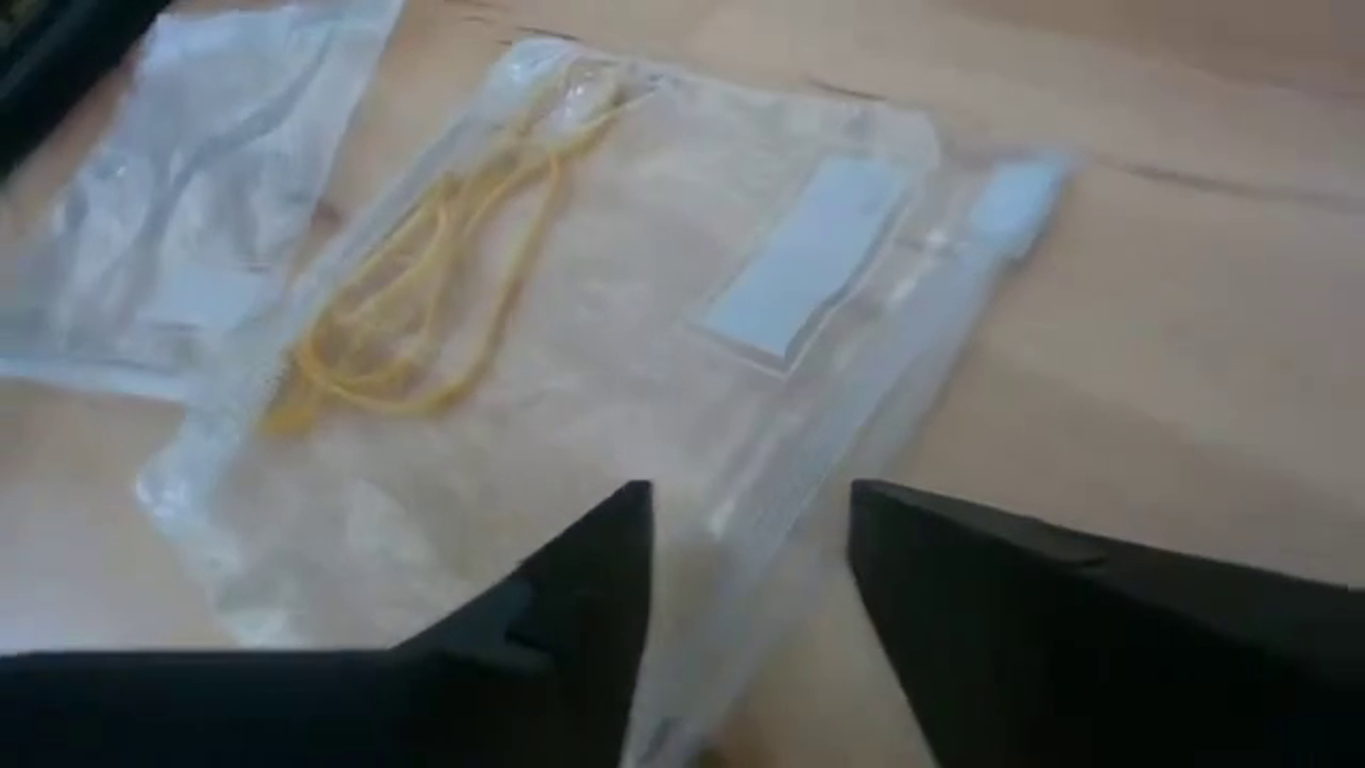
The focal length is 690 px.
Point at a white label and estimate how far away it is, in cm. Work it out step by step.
Location: (790, 286)
Opposite edges: (742, 343), (883, 160)
Span in the image = √((883 - 742)² + (343 - 160)²) = 231 px
Physical span ≈ 4.4 cm
Depth = focal length × physical span / span in the image = 690 × 4.4 / 231 = 13.1 cm
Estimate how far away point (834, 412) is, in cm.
11.5
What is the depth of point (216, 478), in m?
0.167
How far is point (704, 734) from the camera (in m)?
0.102
